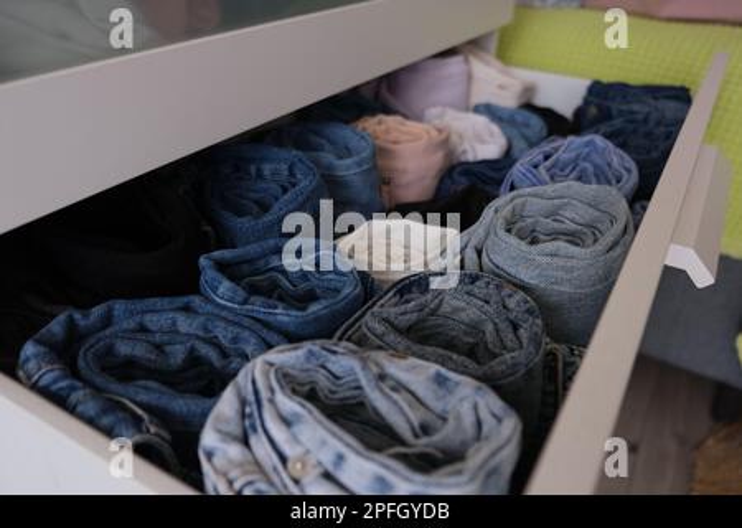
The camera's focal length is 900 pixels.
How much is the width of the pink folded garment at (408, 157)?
8.3 cm
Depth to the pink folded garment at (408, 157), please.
80.3 cm
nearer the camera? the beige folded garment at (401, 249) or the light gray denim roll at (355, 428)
the light gray denim roll
